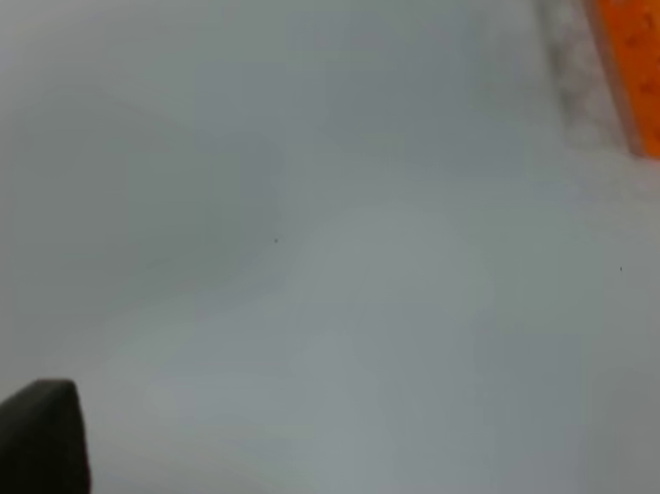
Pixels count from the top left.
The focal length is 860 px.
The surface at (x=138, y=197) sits 44.6 centimeters from the camera.
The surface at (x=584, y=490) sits 36.9 centimeters from the camera.
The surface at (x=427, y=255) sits 43.1 centimeters from the camera.
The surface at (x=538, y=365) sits 40.0 centimeters from the camera.
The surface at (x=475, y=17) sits 52.4 centimeters from the camera.
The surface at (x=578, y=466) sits 37.5 centimeters from the camera.
